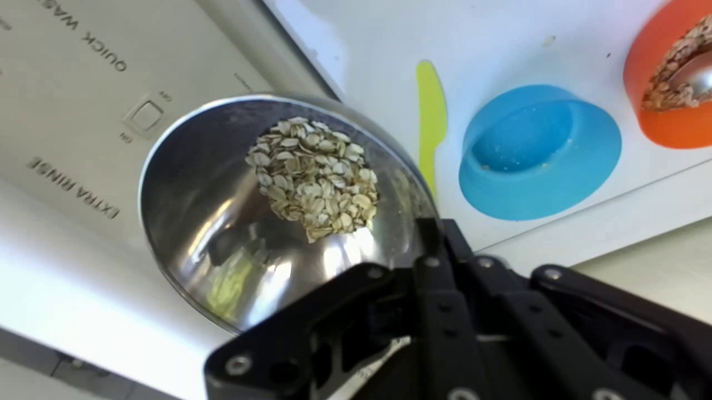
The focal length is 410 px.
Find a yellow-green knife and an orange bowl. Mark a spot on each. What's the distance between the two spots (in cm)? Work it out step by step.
Yellow-green knife: pixel (430, 122), depth ≈ 34.1 cm
Orange bowl: pixel (673, 131), depth ≈ 31.2 cm
Offset in the image plane ≈ 18.1 cm
Depth offset = 34.1 − 31.2 = 2.9 cm
Distance = √(offset in the image plane² + depth offset²) = √(18.1² + 2.9²) = 18.3 cm
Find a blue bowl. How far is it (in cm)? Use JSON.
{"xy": [533, 194], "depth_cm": 36.3}
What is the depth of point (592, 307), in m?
0.11
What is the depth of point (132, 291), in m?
0.22
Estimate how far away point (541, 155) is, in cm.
36.3
